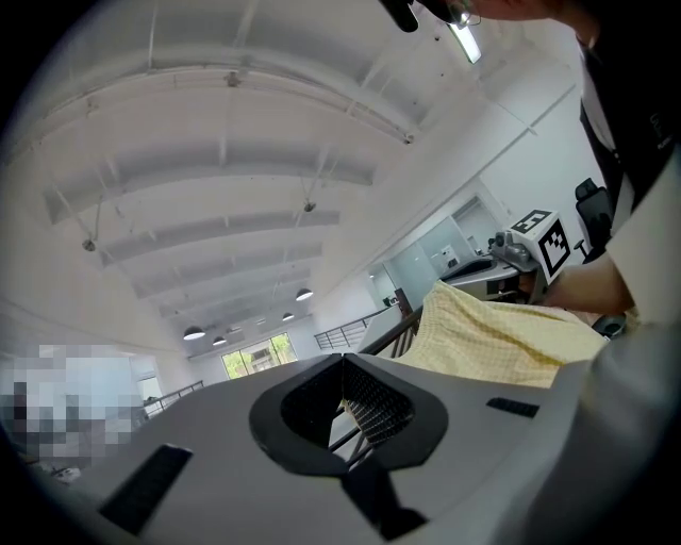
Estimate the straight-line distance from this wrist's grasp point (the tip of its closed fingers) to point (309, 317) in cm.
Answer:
808.7

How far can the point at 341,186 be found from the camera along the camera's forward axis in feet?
10.27

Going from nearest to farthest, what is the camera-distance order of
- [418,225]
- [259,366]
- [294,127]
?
[294,127] → [418,225] → [259,366]

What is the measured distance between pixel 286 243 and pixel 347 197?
2117mm

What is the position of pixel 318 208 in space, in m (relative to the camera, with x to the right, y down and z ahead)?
(-0.538, -1.615, 3.769)

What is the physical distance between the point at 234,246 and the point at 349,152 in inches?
129.81

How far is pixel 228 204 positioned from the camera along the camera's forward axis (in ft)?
8.08

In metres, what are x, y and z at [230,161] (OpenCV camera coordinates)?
(-1.576, -1.612, 1.754)

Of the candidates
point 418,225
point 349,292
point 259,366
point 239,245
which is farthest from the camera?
point 259,366

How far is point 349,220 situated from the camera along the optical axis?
431.7 cm

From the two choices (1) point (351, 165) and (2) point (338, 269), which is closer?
(1) point (351, 165)

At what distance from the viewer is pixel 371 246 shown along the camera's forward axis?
390.9 cm

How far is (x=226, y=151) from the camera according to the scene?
158.8cm

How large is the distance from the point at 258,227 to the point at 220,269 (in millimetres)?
1838

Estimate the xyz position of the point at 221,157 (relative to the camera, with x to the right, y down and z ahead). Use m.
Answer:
(-1.615, -1.591, 1.602)

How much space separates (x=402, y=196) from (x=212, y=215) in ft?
12.14

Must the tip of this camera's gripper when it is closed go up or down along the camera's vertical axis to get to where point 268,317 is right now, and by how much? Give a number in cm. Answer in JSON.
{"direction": "down", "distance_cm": 193.4}

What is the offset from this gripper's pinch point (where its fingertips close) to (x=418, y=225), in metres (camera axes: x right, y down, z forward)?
(1.491, -0.986, 2.728)

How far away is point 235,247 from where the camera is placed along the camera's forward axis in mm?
3552

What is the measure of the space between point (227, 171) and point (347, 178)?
2.18m

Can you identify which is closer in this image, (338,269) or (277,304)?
(338,269)

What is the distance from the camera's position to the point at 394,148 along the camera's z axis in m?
2.69

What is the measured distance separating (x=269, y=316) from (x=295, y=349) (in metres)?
1.96

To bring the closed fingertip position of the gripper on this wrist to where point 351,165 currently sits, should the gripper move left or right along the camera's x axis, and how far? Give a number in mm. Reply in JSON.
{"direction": "right", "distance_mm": 214}

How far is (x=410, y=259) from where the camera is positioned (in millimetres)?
5193

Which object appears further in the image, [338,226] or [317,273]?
[317,273]

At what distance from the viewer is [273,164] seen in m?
2.17
